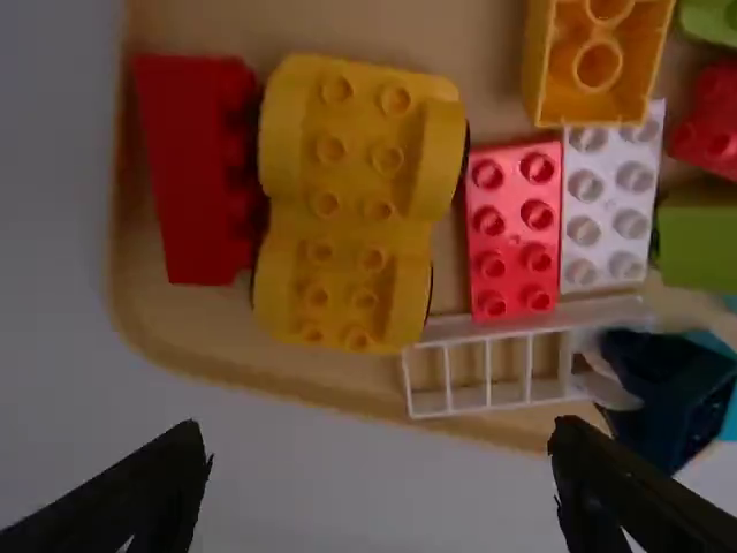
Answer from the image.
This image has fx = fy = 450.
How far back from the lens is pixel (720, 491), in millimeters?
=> Pixel (720, 491) sits about 235 millimeters away.
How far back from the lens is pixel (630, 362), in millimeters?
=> Pixel (630, 362) sits about 156 millimeters away.
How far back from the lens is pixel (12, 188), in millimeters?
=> Pixel (12, 188) sits about 157 millimeters away.
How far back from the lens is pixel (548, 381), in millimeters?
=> Pixel (548, 381) sits about 188 millimeters away.
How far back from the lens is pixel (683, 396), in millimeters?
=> Pixel (683, 396) sits about 140 millimeters away.
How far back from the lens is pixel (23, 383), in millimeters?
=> Pixel (23, 383) sits about 196 millimeters away.
